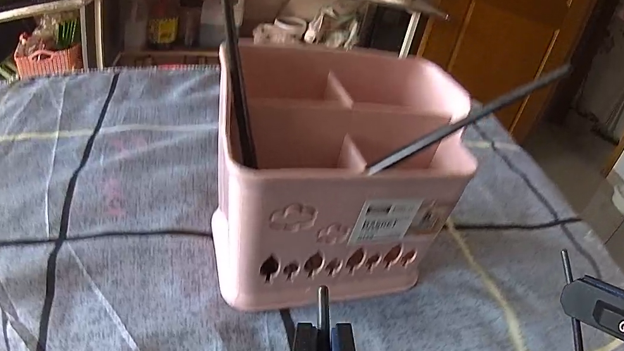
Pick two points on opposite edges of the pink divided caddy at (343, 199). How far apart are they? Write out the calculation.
True span ≈ 16.9 cm
Edges: (338, 299), (352, 51)
Apparent span = √((352 - 338)² + (299 - 51)²) = 248 px
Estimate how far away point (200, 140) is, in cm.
35.3
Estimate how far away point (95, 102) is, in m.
0.379
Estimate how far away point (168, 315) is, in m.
0.226
